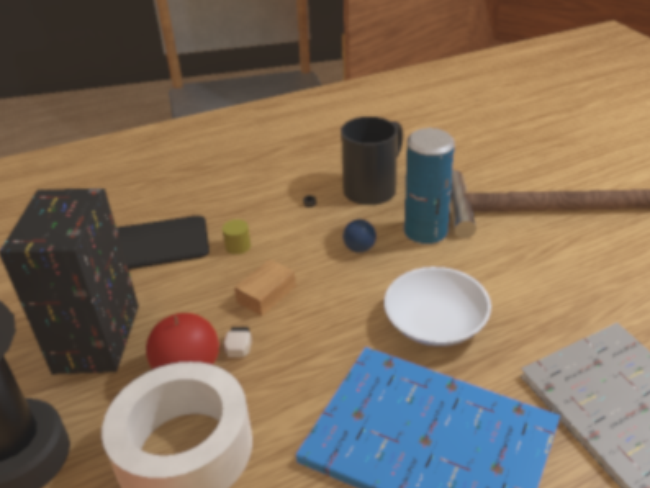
Compute the depth of point [496, 451] in camera coordinates.
A) 95.7 centimetres
B) 58.3 centimetres
C) 157.1 centimetres
D) 35.5 centimetres
B) 58.3 centimetres
Give me the range from the camera to the book at [644, 426].
A) 29.3 centimetres
B) 239.1 centimetres
C) 118.8 centimetres
D) 59.0 centimetres
D) 59.0 centimetres
depth check: the mug at [370, 161] vs the box at [72, 279], which is farther
A) the mug
B) the box
A) the mug
Point [180, 297] — depth?
A) 77.0 centimetres
B) 217.0 centimetres
C) 129.2 centimetres
D) 45.8 centimetres
A) 77.0 centimetres
What is the direct line distance between the can at [428, 185] and the mug at [370, 161]?
A) 22.3 centimetres
B) 5.2 centimetres
C) 2.5 centimetres
D) 10.8 centimetres
D) 10.8 centimetres
